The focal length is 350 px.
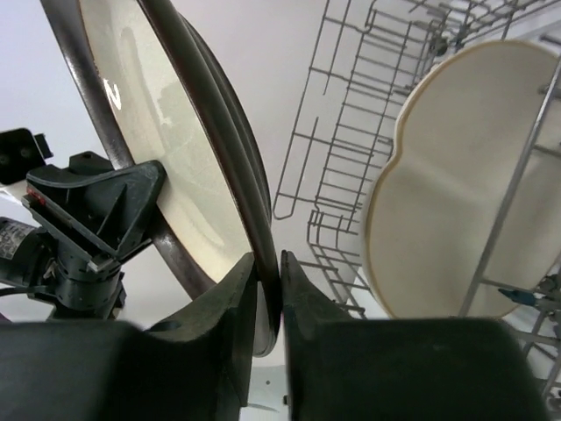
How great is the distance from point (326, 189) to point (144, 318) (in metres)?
0.49

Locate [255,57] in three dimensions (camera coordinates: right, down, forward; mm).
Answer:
(-51, -299, 663)

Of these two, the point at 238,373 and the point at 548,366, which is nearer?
the point at 238,373

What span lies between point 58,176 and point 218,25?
0.50 metres

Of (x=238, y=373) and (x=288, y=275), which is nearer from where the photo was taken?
(x=238, y=373)

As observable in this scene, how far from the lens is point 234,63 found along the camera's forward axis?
663 mm

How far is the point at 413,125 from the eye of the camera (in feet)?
0.67

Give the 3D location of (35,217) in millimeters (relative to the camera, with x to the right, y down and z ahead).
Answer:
(-202, 4, 280)

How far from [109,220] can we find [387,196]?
0.668 feet

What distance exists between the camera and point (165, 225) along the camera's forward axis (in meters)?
0.27

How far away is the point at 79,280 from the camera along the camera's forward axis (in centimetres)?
31.8

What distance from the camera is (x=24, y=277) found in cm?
31.5

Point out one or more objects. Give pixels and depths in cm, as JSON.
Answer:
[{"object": "cream three-section plate", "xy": [456, 194], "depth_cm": 21.9}]

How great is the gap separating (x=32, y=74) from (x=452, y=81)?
702mm

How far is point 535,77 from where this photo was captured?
210mm

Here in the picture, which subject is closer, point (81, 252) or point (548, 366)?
point (81, 252)

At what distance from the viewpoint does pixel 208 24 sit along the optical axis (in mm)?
647

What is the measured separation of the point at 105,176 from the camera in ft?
0.84
